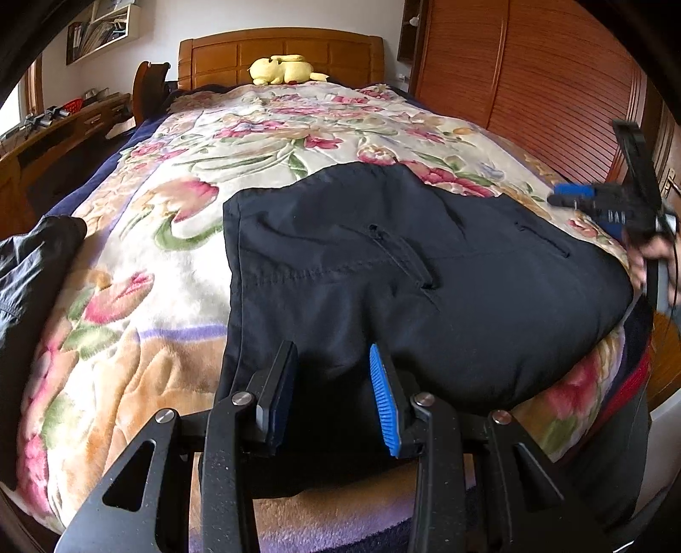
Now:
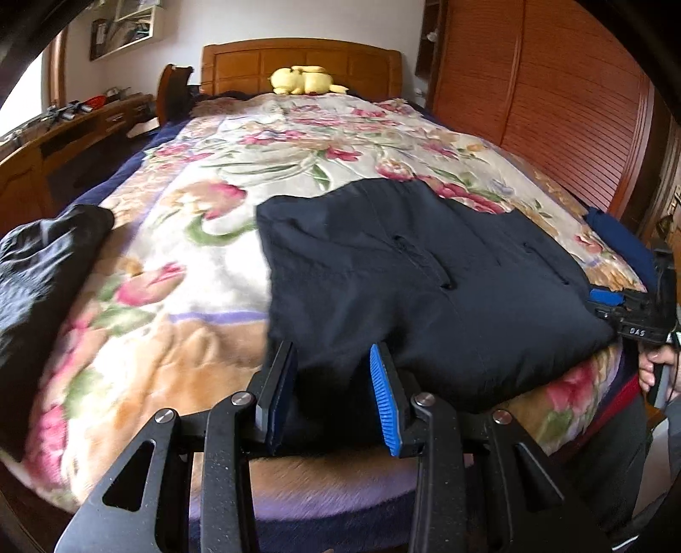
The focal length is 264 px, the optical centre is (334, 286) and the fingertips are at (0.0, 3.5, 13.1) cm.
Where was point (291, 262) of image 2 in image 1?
[254, 265]
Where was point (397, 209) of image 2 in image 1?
[373, 196]
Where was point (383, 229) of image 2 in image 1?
[358, 219]
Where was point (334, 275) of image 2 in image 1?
[301, 278]
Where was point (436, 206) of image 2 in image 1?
[417, 190]
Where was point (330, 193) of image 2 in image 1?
[300, 182]
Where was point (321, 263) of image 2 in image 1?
[288, 265]
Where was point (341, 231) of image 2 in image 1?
[312, 225]
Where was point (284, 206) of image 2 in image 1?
[252, 200]
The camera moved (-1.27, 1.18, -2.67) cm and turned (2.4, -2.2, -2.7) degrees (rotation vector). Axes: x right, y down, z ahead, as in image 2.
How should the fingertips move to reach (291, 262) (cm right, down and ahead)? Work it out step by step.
Match in image 1: (254, 265)
Lens distortion: small
With the camera's turn undone = (254, 265) rotated by (-2.4, 2.2, 2.7) degrees = (266, 273)
Parallax in x = 266 − 291 = -25 px
Pixels from centre = 266 − 334 = -68 px
Depth = (focal length × move right − pixels from centre × move ahead) / parallax = (264 × (-1.27) − (-68) × (-2.67)) / (-25) = (-335.28 − 181.56) / (-25) = -516.84 / (-25) = 20.7 cm
Right of the camera = (x − centre x) × depth / focal length = (291 − 334) × 20.7 / 264 = -3.4 cm
Down from the camera = (y − centre y) × depth / focal length = (262 − 286) × 20.7 / 264 = -1.9 cm
From the fingertips = (right, down, depth) − fingertips = (-3.4, -1.9, 20.7) − (0.0, 3.5, 13.1) = (-3.4, -5.4, 7.6) cm
Would closing now pinch that exact spot? no
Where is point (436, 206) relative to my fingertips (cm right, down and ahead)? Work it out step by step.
Match in image 1: (417, 190)
Lens distortion: small
With the camera's turn undone = (417, 190) rotated by (-2.4, 2.2, 2.7) degrees = (431, 205)
Parallax in x = 431 − 436 = -5 px, too small to triangulate
Estimated depth ≈ 29.8 cm
Right of the camera ≈ 12.5 cm
Down from the camera ≈ -9.9 cm
From the fingertips = (right, down, depth) − fingertips = (12.5, -9.9, 29.8) − (0.0, 3.5, 13.1) = (12.5, -13.4, 16.7) cm
Would closing now pinch that exact spot? no
